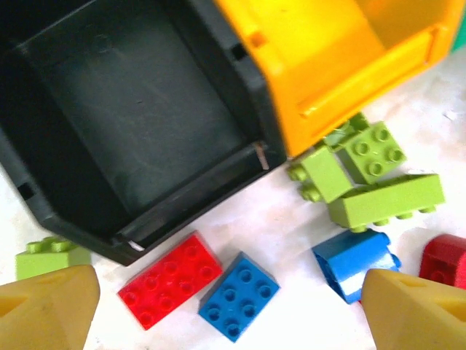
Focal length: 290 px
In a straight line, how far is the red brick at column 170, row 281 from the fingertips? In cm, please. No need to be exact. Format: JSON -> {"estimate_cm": 10}
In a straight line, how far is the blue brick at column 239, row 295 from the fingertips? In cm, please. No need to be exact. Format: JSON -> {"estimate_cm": 10}
